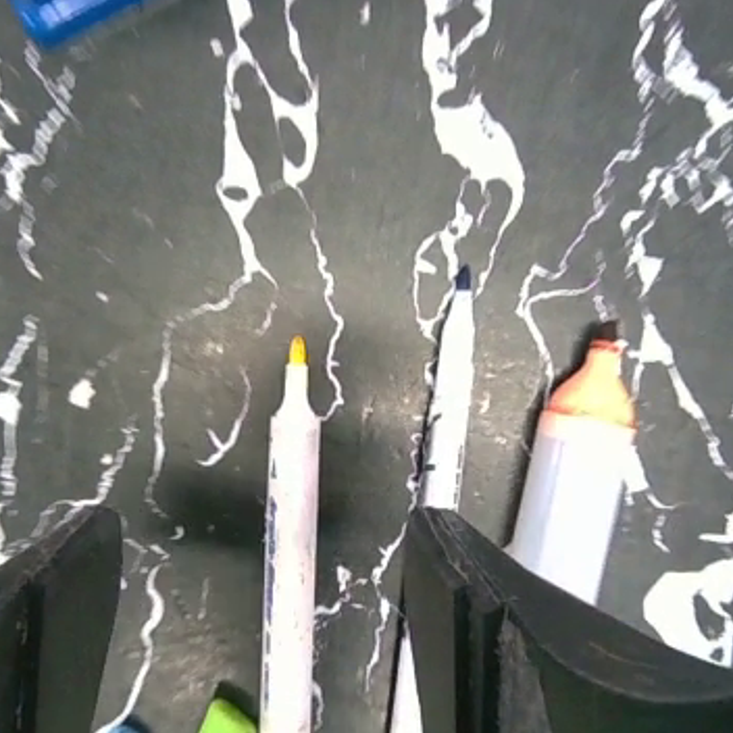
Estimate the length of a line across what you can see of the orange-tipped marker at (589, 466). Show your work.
Actual size ~ 2.4 cm
Endpoints: (531, 450), (625, 477)
Size in the image = sqrt((625 - 531)**2 + (477 - 450)**2) = 98 px
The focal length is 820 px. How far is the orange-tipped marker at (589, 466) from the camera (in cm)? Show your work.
Depth = focal length * actual size / size in the image = 820 * 2.4 / 98 = 20.1 cm
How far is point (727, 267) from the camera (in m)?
0.213
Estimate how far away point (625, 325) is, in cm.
21.4
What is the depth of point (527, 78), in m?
0.211
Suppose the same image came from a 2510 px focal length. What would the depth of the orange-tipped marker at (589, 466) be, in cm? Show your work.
Depth = focal length * actual size / size in the image = 2510 * 2.4 / 98 = 61.5 cm
